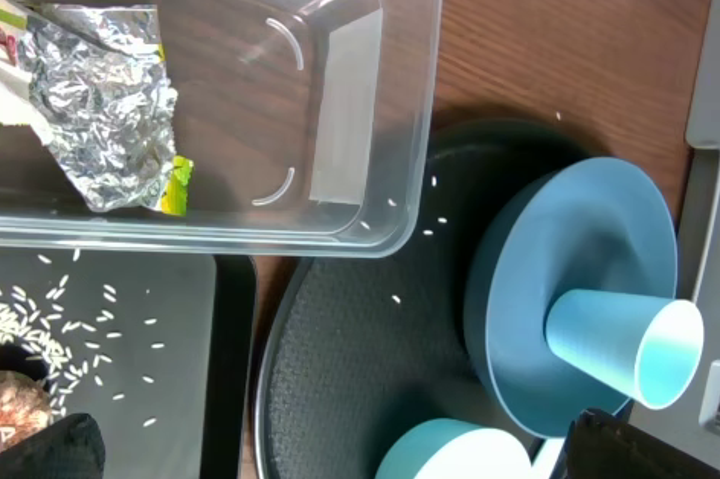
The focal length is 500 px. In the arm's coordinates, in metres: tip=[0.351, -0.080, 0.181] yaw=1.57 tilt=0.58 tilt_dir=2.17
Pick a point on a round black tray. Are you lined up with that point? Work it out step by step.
Round black tray: at (368, 374)
Going straight down, the gripper lands at: (163, 283)
Error right in the image ≈ 0.127 m
Error up in the image ≈ -0.071 m
Image right, in the arm's axes = (cos(yaw), sin(yaw)) = (cos(1.57), sin(1.57)) = (0.001, 1.000)
Image up, in the arm's axes = (-sin(yaw), cos(yaw)) = (-1.000, 0.001)
Move = error right × image right + error up × image up = 0.127 × (0.001, 1.000) + (-0.071) × (-1.000, 0.001) = (0.071, 0.127) m
Target = tip + move = (0.351, -0.080) + (0.071, 0.127) = (0.422, 0.047) m
Length of the move = √(0.071² + 0.127²) = 0.145 m
Lined up (within 0.02 m)? 0.145 ≥ 0.02, so no
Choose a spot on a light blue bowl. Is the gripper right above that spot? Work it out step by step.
Light blue bowl: at (581, 232)
Going straight down, the gripper lands at: (163, 283)
Error right in the image ≈ 0.320 m
Error up in the image ≈ 0.018 m
Image right, in the arm's axes = (cos(yaw), sin(yaw)) = (cos(1.57), sin(1.57)) = (0.001, 1.000)
Image up, in the arm's axes = (-sin(yaw), cos(yaw)) = (-1.000, 0.001)
Move = error right × image right + error up × image up = 0.320 × (0.001, 1.000) + 0.018 × (-1.000, 0.001) = (-0.018, 0.320) m
Target = tip + move = (0.351, -0.080) + (-0.018, 0.320) = (0.333, 0.240) m
Length of the move = √((-0.018)² + 0.320²) = 0.321 m
Lined up (within 0.02 m)? 0.321 ≥ 0.02, so no
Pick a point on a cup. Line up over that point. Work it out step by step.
Cup: at (629, 337)
Going straight down, the gripper lands at: (163, 283)
Error right in the image ≈ 0.278 m
Error up in the image ≈ -0.045 m
Image right, in the arm's axes = (cos(yaw), sin(yaw)) = (cos(1.57), sin(1.57)) = (0.001, 1.000)
Image up, in the arm's axes = (-sin(yaw), cos(yaw)) = (-1.000, 0.001)
Move = error right × image right + error up × image up = 0.278 × (0.001, 1.000) + (-0.045) × (-1.000, 0.001) = (0.045, 0.278) m
Target = tip + move = (0.351, -0.080) + (0.045, 0.278) = (0.396, 0.198) m
Length of the move = √(0.045² + 0.278²) = 0.282 m
Lined up to begin with (within 0.02 m)? 0.282 ≥ 0.02, so no
